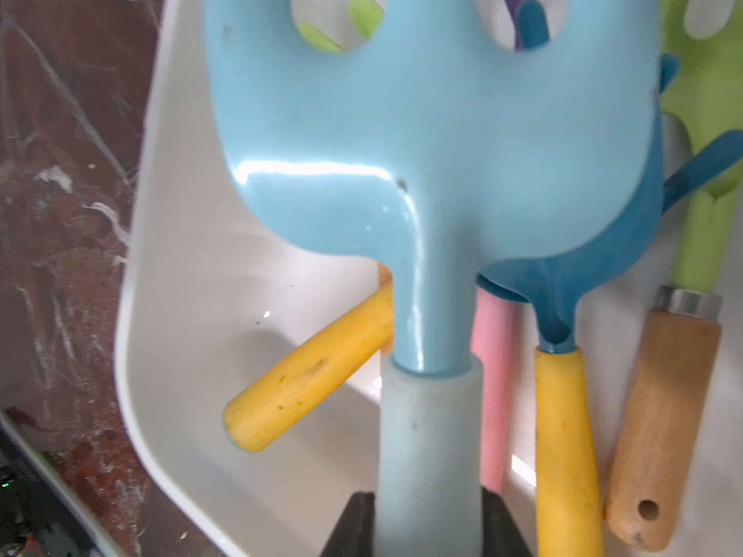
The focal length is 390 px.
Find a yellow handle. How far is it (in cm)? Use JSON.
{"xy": [569, 506], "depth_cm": 13.8}
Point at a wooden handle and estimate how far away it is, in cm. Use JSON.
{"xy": [677, 351], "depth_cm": 13.0}
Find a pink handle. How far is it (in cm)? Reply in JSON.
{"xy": [495, 319], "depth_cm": 15.8}
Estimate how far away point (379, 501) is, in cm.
7.0
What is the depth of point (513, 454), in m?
0.17
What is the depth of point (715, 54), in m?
0.13
